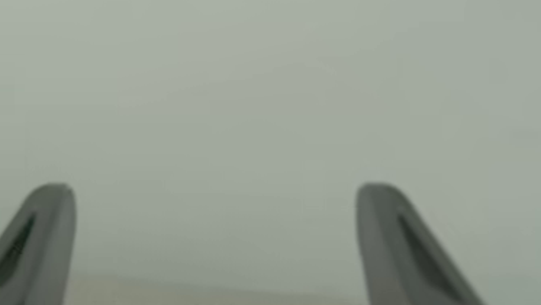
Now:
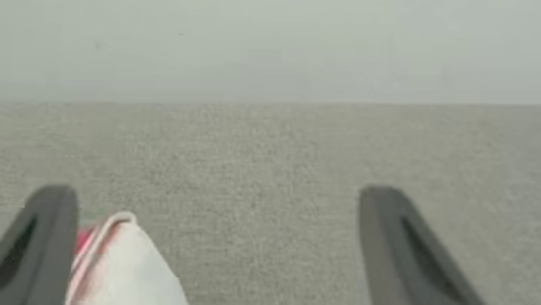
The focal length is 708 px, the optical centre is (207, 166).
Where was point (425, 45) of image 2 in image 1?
[540, 250]
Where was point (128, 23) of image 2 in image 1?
[264, 211]
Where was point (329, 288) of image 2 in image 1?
out of view
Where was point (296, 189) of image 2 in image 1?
out of view
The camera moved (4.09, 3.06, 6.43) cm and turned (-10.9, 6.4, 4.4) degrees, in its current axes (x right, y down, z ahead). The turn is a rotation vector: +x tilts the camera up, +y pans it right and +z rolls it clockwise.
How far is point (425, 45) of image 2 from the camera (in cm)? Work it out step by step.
Match in image 1: (540, 250)
Lens distortion: small
Corrected for the turn = (540, 250) rotated by (10.9, -6.4, -4.4) degrees = (448, 92)
Parallax in y = 92 - 45 = 47 px
Pixels from centre = 92 - 166 = -74 px
Depth = (focal length * move down - pixels from centre * move ahead) / parallax = (708 * 3.06 - (-74) * 6.43) / 47 = (2166.48 - (-475.82)) / 47 = 2642.3 / 47 = 56.2 cm
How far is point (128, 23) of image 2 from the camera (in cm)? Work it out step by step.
Match in image 1: (264, 211)
Lens distortion: small
Corrected for the turn = (264, 211) rotated by (10.9, -6.4, -4.4) degrees = (183, 74)
Parallax in x = 183 - 128 = 55 px
Pixels from centre = 183 - 207 = -24 px
Depth = (focal length * move right - pixels from centre * move ahead) / parallax = (708 * 4.09 - (-24) * 6.43) / 55 = (2895.72 - (-154.32)) / 55 = 3050.04 / 55 = 55.5 cm
